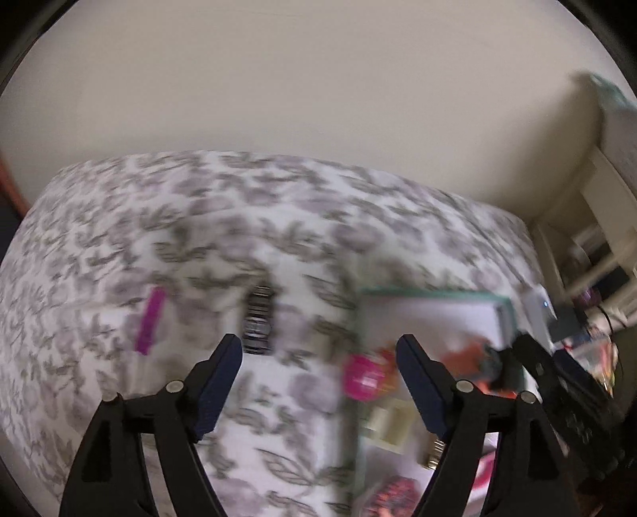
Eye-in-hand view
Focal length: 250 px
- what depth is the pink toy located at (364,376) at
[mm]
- 165 mm
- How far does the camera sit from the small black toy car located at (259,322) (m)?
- 0.225 m
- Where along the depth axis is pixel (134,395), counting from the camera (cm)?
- 18.3 cm
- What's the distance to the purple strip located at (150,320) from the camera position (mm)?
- 221 mm
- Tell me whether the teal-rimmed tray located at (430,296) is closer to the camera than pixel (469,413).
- No
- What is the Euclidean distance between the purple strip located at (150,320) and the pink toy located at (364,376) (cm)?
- 22.6 cm
